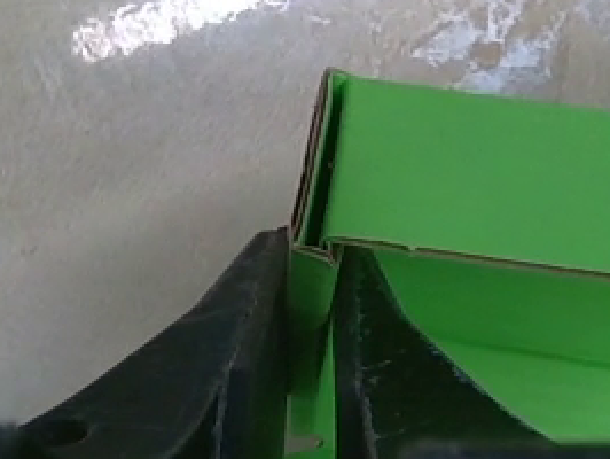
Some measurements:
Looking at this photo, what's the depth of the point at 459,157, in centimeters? 10.4 centimeters
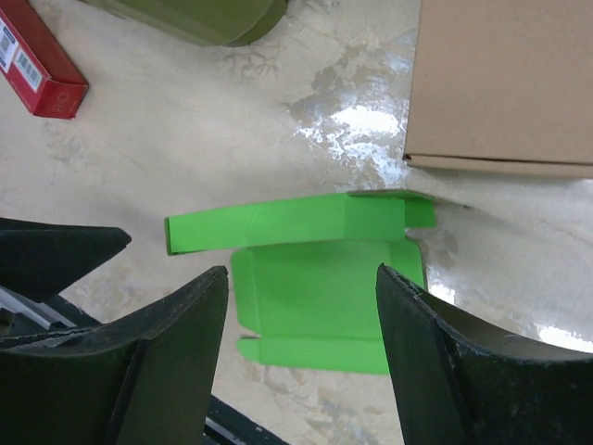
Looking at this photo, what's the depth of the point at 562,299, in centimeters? 21.1 centimeters
